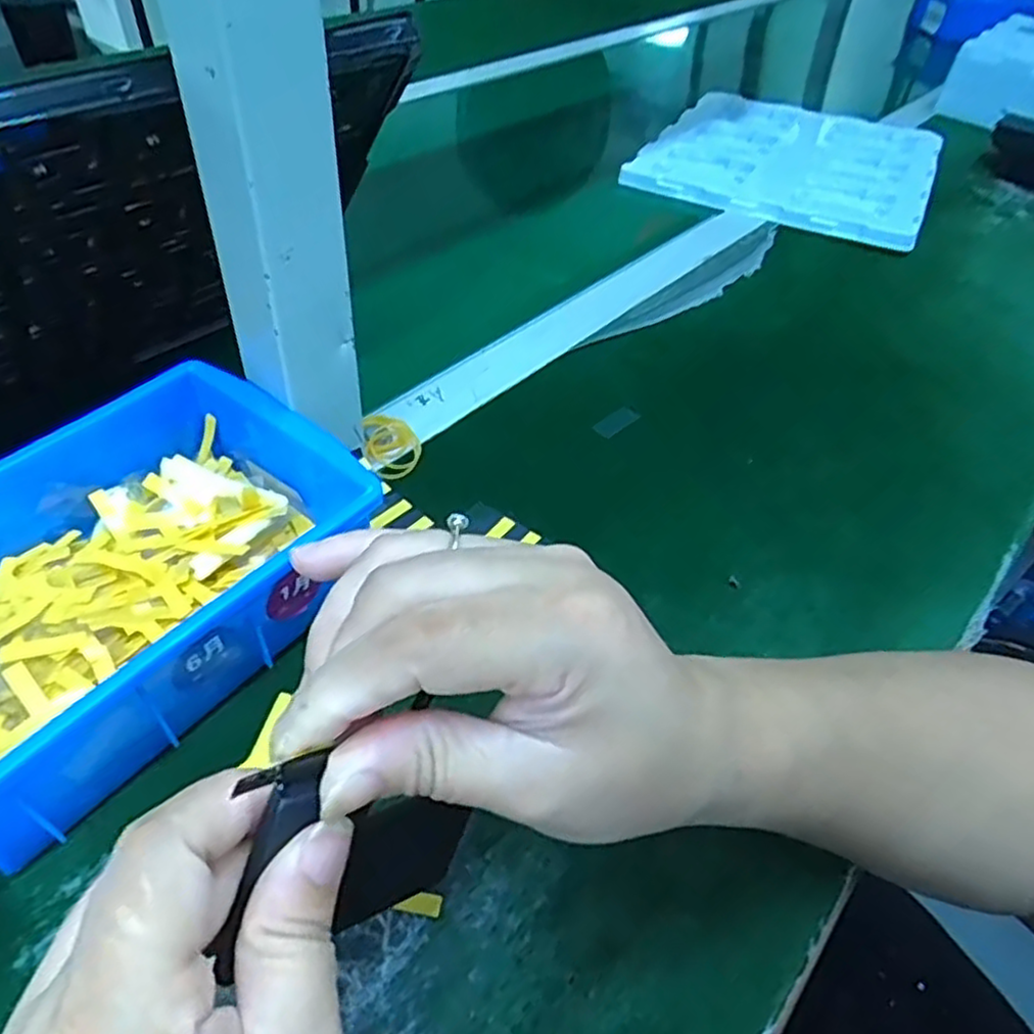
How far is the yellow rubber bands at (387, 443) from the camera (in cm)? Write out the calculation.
Edge pixels: (390, 415), (390, 481)
Real size ≈ 3.8 cm
Apparent size = 481 - 415 = 66 px
Focal length ≈ 730 px
Depth = focal length · real size / apparent size = 730 · 3.8 / 66 = 42.0 cm
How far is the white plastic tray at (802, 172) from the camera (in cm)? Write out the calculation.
Edge pixels: (638, 151), (925, 215)
Real size ≈ 30.7 cm
Apparent size = √((925 - 638)² + (215 - 151)²) = 294 px
Depth = focal length · real size / apparent size = 730 · 30.7 / 294 = 76.2 cm
